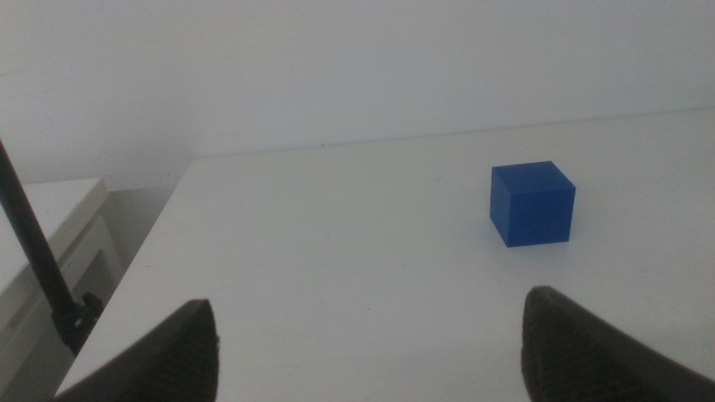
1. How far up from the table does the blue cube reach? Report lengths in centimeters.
5.1
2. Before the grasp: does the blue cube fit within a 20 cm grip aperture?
Yes.
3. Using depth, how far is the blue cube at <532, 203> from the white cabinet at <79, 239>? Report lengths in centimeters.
49.1
